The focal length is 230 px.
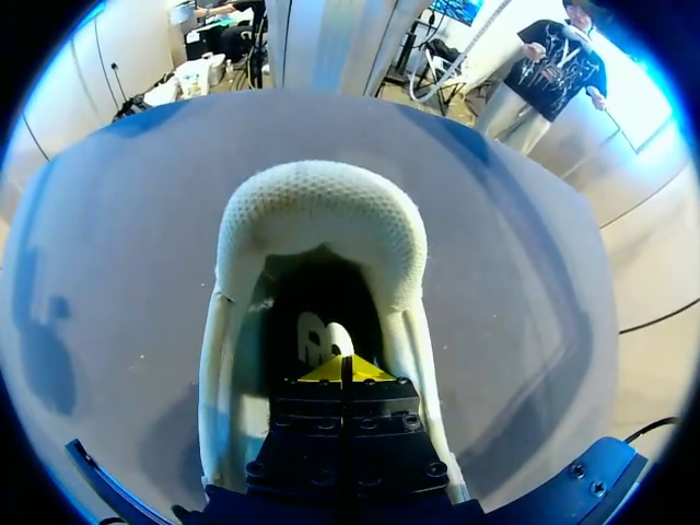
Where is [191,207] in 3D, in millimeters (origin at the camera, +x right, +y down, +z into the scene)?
(-126, -48, 151)

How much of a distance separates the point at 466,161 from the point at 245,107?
270mm

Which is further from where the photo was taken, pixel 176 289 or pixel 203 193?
pixel 203 193

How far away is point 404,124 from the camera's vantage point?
234 millimetres

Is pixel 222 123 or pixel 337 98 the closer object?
pixel 222 123

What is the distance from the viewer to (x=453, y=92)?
5.404 ft

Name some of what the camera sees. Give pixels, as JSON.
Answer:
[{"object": "white sneaker", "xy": [318, 219]}, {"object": "pale insole", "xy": [319, 334]}]

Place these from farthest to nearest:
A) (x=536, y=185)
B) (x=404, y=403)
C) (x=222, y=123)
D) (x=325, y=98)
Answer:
(x=536, y=185) → (x=325, y=98) → (x=222, y=123) → (x=404, y=403)

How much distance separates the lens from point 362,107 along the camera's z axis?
0.755 feet

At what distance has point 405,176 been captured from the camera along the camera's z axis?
202 millimetres

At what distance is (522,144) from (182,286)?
1616 mm

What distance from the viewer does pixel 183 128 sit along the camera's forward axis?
0.572ft

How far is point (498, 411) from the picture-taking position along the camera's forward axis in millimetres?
146

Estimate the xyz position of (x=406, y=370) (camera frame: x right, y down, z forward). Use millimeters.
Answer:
(23, 40, 83)

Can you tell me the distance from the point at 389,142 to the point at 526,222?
0.666ft

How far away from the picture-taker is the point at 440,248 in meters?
0.183

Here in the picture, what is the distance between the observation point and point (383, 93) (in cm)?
157.2

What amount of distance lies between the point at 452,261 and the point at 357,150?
135mm
